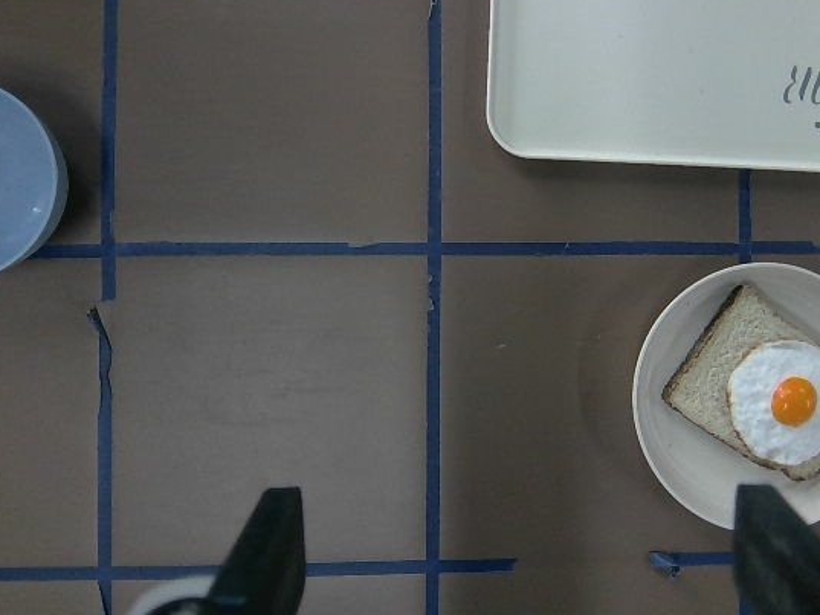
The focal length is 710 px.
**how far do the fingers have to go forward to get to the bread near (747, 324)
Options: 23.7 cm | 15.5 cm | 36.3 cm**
36.3 cm

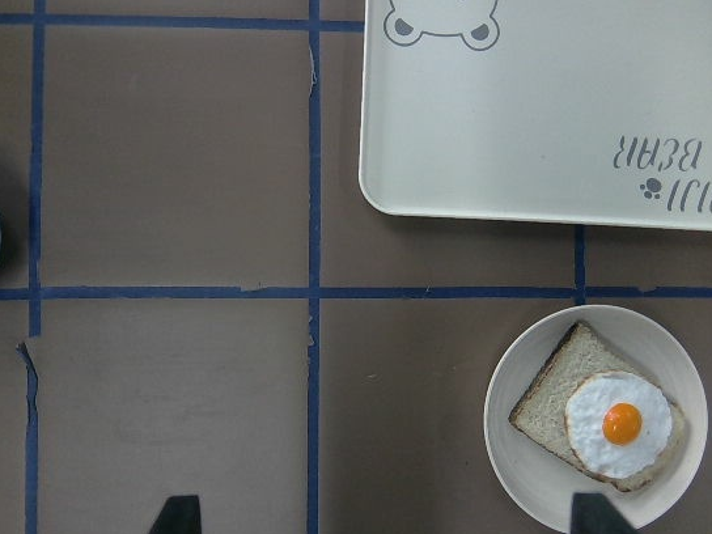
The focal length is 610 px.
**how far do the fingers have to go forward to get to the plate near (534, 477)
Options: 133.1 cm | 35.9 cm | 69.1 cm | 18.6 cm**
35.9 cm

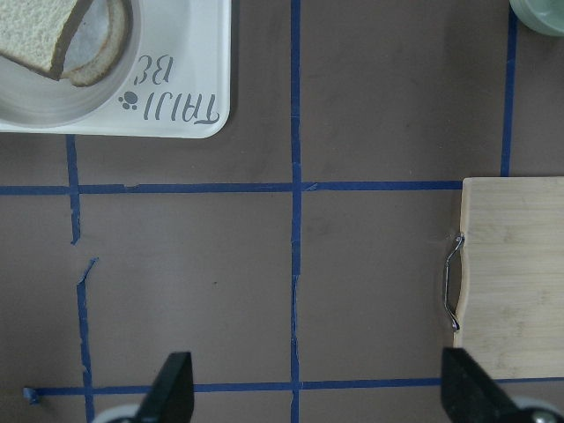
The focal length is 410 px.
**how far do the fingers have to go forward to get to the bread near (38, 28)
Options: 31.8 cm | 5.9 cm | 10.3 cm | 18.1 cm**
18.1 cm

